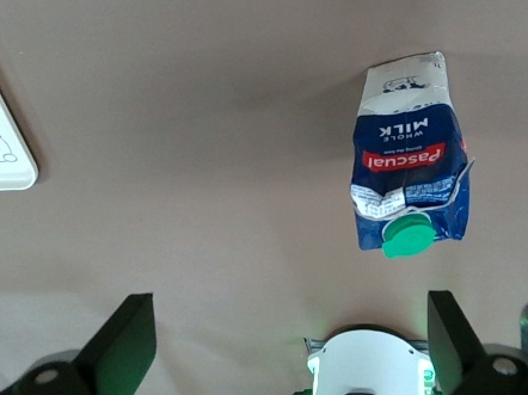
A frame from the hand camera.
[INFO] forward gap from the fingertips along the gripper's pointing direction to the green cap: 12.3 centimetres.
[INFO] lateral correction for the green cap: 6.6 centimetres right.
